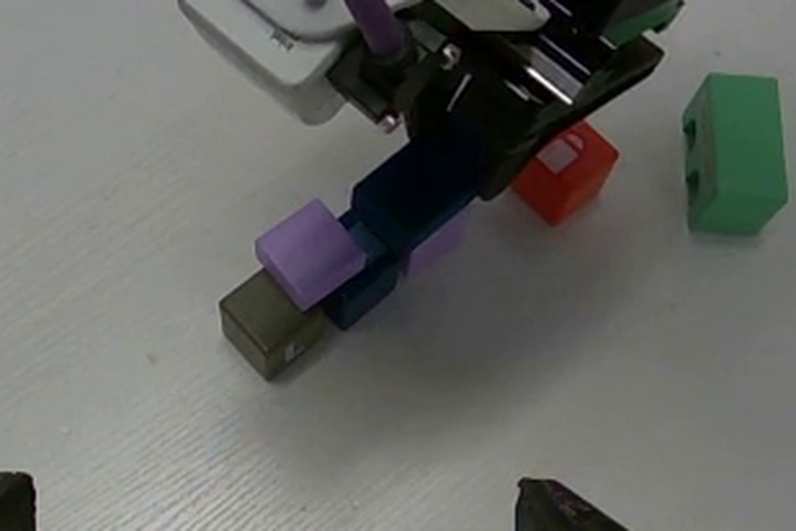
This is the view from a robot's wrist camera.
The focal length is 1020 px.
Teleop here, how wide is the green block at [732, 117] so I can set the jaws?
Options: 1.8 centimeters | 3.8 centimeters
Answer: 3.8 centimeters
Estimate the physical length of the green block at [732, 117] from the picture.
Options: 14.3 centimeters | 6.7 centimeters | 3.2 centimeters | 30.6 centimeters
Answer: 6.7 centimeters
